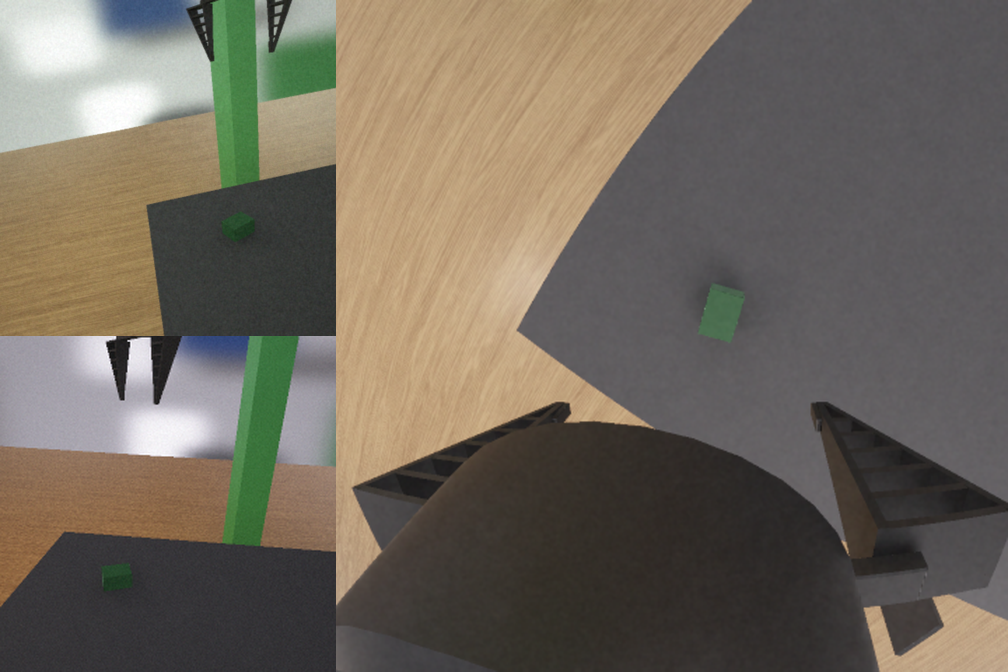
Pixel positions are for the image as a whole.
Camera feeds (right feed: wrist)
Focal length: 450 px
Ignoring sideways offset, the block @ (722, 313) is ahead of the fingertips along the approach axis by 267 millimeters.
